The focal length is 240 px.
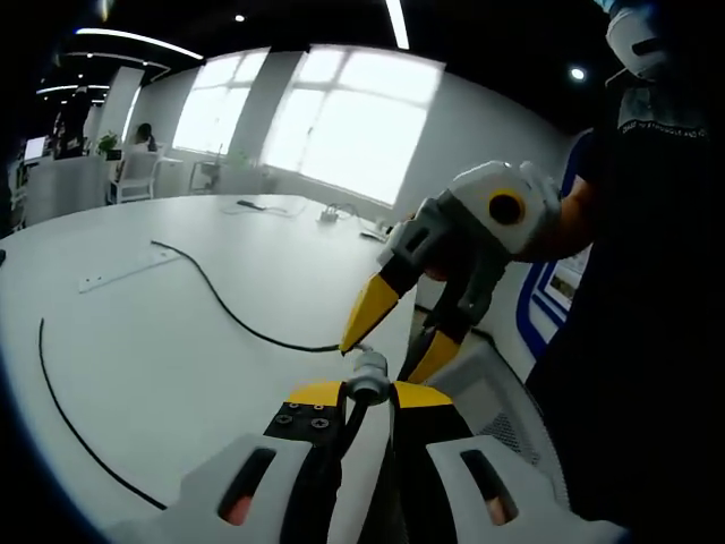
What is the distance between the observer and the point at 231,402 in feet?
0.767

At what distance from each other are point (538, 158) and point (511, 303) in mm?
1551

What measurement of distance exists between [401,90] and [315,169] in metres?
1.383

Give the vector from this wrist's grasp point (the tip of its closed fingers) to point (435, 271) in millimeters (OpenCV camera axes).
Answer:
(57, -61, 90)

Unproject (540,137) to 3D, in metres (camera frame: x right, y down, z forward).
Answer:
(1.838, -1.445, 1.718)

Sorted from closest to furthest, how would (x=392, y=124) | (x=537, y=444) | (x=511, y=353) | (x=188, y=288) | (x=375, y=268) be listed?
(x=537, y=444)
(x=188, y=288)
(x=375, y=268)
(x=511, y=353)
(x=392, y=124)

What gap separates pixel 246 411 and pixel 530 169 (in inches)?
15.52

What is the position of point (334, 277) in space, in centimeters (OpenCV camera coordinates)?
(-9.5, 0.8, 70.5)

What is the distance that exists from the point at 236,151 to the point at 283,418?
144.77 inches

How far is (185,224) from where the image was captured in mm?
642

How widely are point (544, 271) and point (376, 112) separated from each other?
91.46 inches

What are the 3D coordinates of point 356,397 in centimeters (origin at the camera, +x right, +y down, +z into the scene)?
(-0.5, 6.0, 10.7)

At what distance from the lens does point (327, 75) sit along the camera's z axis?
223.1 centimetres

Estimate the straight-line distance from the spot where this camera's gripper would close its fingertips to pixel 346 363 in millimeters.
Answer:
292

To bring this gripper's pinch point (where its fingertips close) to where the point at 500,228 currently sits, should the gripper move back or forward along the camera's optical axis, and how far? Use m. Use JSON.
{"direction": "forward", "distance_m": 0.037}

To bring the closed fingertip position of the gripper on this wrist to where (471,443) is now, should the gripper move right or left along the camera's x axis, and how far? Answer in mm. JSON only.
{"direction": "right", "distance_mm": 28}

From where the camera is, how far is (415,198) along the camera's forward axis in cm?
231.7

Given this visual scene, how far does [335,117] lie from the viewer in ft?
7.731

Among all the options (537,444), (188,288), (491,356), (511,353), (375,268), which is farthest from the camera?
(511,353)

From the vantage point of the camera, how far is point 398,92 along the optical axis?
2.093 m

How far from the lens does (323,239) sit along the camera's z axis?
3.354ft

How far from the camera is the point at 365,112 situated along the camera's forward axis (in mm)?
2256

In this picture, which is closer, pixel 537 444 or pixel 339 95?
pixel 537 444

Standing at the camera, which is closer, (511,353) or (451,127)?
(511,353)

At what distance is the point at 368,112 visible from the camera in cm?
224.6

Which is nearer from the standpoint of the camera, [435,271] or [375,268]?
[435,271]

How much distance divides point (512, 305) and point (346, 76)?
3.193 m
